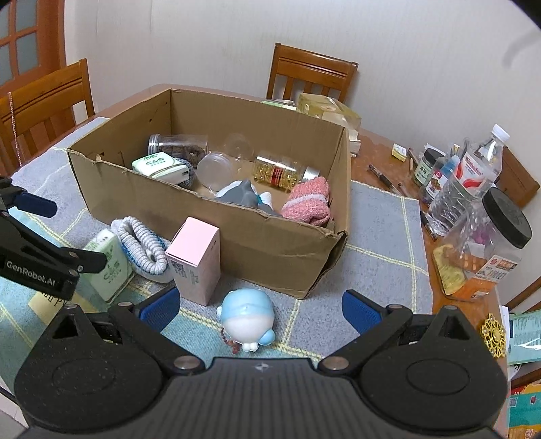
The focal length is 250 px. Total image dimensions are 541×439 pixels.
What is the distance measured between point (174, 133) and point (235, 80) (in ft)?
3.139

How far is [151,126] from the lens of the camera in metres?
0.341

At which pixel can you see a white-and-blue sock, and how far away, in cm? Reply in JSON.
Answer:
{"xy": [142, 243], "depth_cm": 21.1}

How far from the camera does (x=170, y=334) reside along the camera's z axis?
209 mm

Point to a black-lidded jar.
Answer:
(493, 232)

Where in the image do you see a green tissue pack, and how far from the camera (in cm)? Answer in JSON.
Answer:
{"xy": [110, 266], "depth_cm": 19.8}

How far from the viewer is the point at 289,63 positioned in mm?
965

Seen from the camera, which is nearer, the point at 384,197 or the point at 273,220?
the point at 273,220

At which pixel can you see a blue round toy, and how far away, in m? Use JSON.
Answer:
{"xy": [246, 314], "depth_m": 0.192}

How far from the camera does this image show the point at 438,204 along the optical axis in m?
0.353

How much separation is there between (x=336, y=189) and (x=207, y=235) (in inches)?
6.15

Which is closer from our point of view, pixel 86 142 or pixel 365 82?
pixel 86 142

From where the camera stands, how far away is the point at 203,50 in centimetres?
105.1

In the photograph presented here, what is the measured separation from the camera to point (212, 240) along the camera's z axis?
191mm

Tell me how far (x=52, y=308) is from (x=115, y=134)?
0.747ft

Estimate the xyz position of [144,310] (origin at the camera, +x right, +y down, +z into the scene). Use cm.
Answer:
(-5.0, 3.4, 9.5)

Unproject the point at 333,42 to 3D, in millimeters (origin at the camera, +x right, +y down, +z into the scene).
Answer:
(328, -864, 876)

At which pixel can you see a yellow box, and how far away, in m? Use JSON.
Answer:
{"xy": [324, 104], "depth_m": 0.449}

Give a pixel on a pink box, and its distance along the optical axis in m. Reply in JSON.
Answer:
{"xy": [196, 260], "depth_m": 0.177}

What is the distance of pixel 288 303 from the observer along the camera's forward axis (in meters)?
0.250

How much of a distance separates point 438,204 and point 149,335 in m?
0.451

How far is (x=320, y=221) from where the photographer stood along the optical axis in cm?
27.1

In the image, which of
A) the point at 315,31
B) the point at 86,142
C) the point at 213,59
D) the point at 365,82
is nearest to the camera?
the point at 86,142
